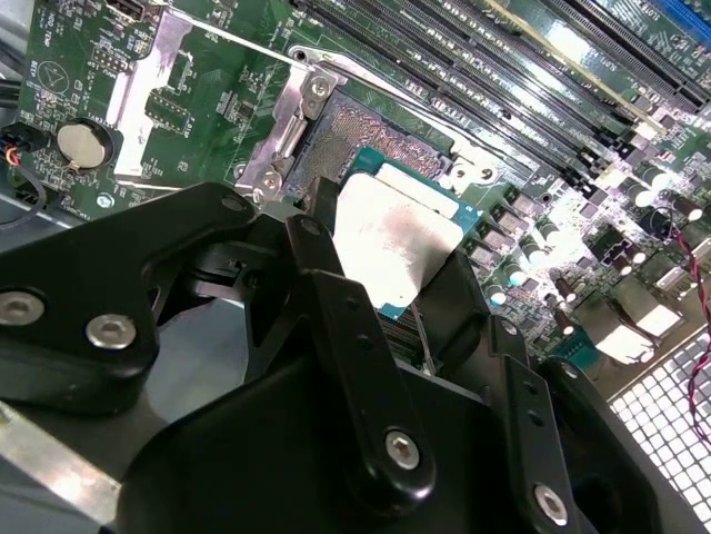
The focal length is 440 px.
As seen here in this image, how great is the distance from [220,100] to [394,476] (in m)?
0.171

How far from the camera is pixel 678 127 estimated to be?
7.35 inches

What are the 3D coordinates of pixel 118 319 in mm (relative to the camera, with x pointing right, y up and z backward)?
(-35, -8, -65)

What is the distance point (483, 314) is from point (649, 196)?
12.3 centimetres

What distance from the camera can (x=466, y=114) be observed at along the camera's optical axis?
0.184 metres

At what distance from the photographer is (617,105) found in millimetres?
180

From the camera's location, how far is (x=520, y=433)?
0.080 metres

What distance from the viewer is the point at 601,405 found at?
0.107 metres

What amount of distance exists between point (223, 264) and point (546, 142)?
15.1cm

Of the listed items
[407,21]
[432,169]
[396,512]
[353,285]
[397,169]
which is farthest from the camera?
[432,169]

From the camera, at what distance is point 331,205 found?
0.134 meters

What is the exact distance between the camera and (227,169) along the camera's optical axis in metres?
0.201

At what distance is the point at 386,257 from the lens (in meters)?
0.156

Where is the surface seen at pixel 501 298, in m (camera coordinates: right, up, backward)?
(0.076, -0.018, -0.226)

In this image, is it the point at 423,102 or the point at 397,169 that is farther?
the point at 423,102

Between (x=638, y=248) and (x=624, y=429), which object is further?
(x=638, y=248)

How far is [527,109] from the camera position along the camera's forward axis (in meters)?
0.182

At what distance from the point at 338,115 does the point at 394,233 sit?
0.210 feet

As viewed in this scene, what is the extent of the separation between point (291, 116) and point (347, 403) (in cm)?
14.0

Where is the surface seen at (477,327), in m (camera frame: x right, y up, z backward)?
(0.036, -0.019, -0.127)

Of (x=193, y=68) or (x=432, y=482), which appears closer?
(x=432, y=482)

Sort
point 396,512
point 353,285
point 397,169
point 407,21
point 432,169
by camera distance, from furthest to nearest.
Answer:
point 432,169 → point 407,21 → point 397,169 → point 353,285 → point 396,512

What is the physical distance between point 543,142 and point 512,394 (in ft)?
0.445
